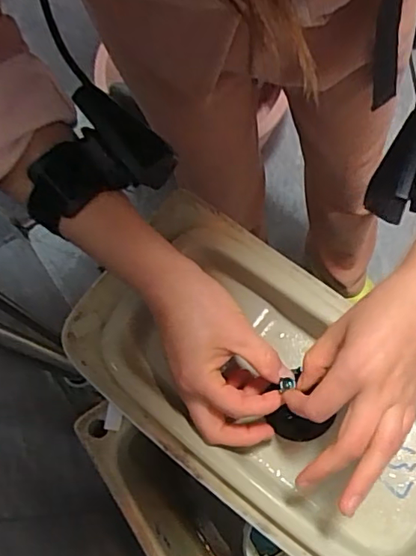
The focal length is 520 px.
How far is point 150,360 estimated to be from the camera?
0.43m

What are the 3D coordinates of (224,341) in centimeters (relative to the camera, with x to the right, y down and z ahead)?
(1.3, 4.6, 36.0)

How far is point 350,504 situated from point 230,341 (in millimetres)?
138

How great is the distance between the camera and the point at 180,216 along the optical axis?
47.9cm

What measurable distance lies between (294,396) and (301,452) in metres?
0.07

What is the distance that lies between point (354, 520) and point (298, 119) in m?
0.59

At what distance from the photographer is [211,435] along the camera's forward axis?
14.52 inches

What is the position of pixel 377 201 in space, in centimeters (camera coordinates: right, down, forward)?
(12.1, -5.1, 37.4)

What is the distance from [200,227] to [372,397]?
220 mm

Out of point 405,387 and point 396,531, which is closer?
point 405,387

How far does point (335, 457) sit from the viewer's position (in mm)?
304

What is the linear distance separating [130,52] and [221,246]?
0.914 ft

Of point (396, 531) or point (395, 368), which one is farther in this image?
point (396, 531)

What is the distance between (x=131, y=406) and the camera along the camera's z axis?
410 mm

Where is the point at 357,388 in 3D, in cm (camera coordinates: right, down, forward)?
(9.3, 6.9, 30.6)

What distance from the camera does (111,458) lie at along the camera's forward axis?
0.43m

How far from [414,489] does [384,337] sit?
14.3cm

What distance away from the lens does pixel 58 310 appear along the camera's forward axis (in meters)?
1.36

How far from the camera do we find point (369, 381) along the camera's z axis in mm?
305

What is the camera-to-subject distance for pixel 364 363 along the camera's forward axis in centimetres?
30.6
